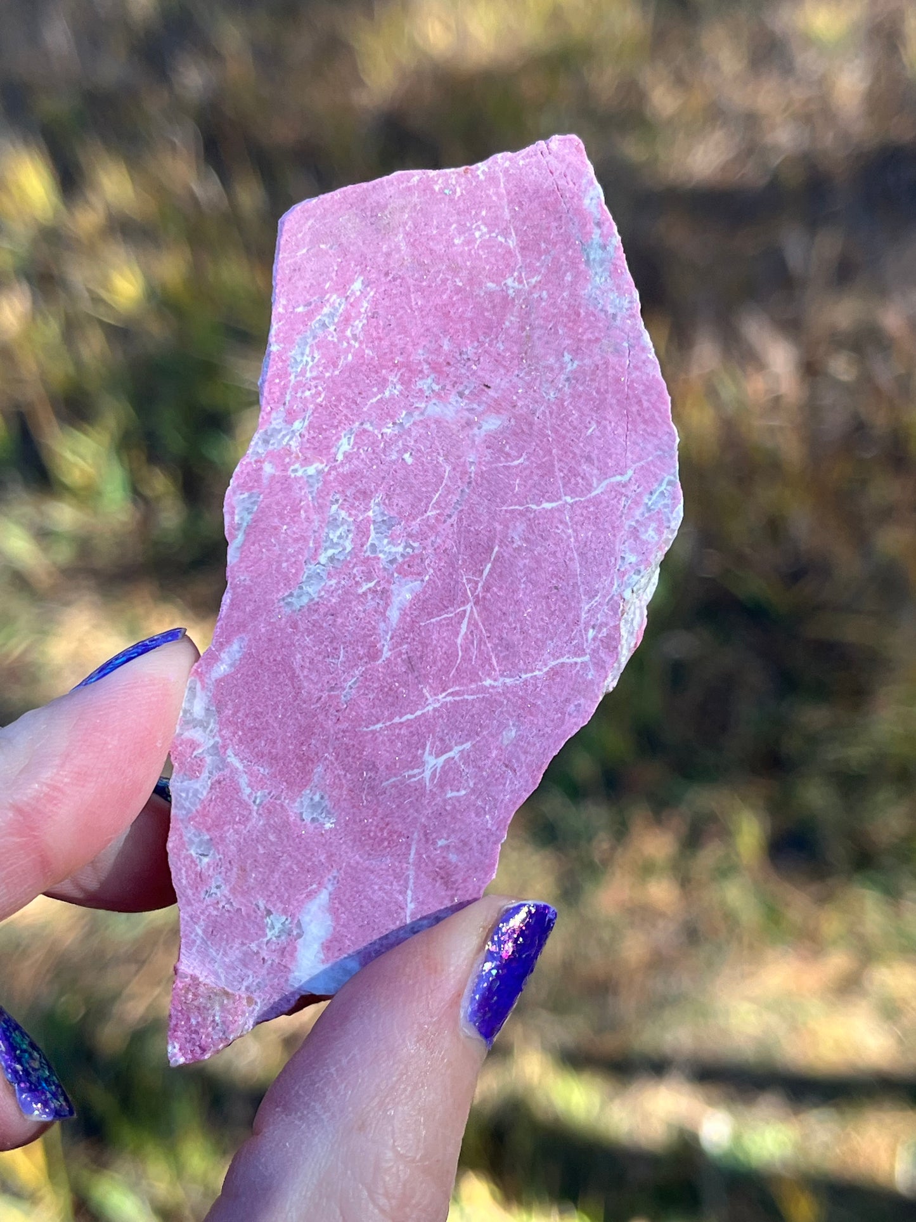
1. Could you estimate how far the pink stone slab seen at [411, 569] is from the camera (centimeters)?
The pink stone slab seen at [411, 569] appears at a camera distance of 14cm.
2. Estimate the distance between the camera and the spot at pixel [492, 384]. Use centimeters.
From the lens, the spot at pixel [492, 384] is about 14cm away.
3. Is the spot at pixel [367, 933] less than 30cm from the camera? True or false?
True
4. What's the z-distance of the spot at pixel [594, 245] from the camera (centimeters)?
The spot at pixel [594, 245] has a depth from the camera of 14cm.
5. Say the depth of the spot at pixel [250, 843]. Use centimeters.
The distance between the lens and the spot at pixel [250, 843] is 14cm.
